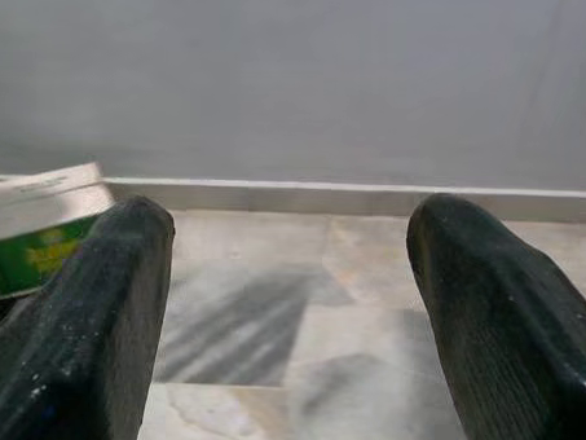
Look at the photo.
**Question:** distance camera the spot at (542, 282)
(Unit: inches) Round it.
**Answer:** 3 in.

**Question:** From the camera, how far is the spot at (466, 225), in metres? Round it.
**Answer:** 0.09 m.

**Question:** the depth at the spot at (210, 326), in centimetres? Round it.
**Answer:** 107 cm.

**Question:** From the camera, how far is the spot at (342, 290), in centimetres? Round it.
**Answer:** 114 cm.

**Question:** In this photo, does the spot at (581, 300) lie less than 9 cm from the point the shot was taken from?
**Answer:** Yep.

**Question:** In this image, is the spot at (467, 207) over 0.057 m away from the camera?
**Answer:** Yep.

